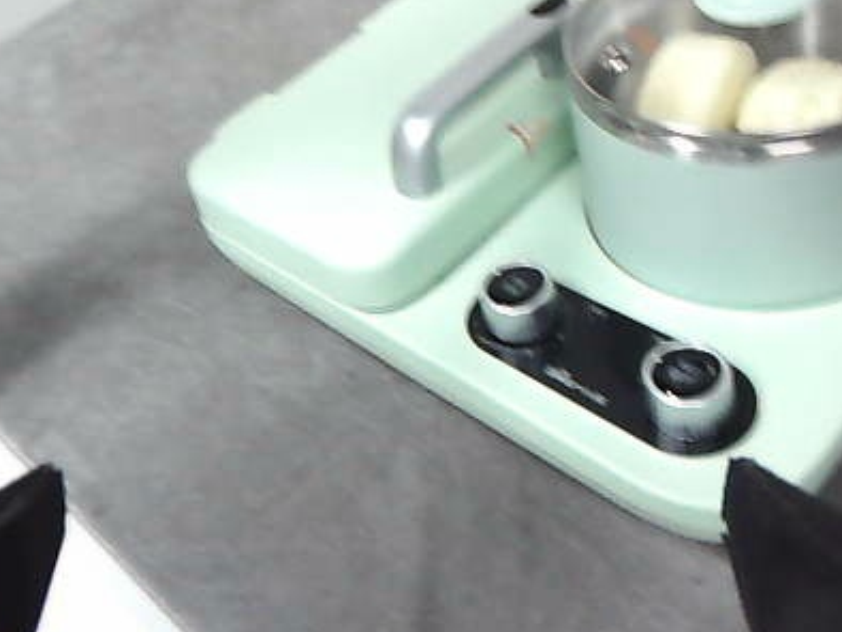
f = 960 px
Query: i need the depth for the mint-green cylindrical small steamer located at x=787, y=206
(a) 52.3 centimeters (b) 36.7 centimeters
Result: b
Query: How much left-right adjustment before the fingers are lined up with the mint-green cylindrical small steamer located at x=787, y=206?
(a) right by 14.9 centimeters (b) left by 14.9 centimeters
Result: a
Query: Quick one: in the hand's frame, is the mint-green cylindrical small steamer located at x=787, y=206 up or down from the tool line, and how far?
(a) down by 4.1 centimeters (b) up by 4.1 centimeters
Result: a
